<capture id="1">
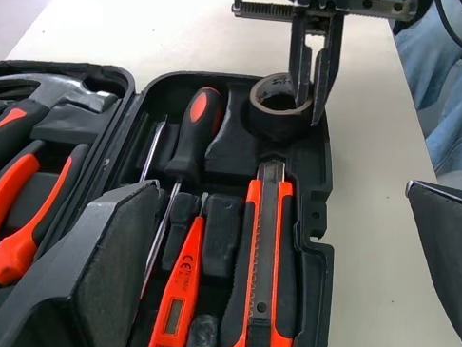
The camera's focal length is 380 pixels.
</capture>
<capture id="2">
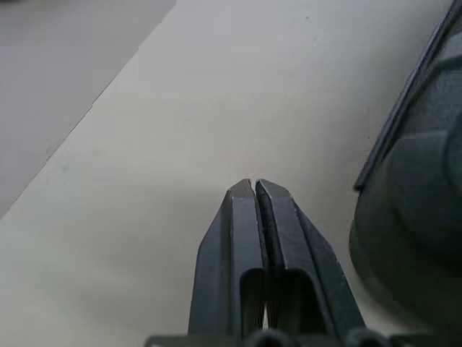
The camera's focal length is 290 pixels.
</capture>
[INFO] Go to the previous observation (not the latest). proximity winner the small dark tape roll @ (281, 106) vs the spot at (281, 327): the spot at (281, 327)
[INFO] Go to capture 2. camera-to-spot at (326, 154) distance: 12.9cm
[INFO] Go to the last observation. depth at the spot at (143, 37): 20.6cm
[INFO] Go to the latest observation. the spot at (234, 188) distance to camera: 8.3cm
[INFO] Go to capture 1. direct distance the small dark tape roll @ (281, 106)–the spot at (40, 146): 17.0cm
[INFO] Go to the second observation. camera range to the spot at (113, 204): 13.6cm
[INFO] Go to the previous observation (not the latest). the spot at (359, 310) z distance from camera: 20.4cm
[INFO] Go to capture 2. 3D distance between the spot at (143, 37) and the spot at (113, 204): 13.3cm
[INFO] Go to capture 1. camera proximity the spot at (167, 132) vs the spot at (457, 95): the spot at (167, 132)
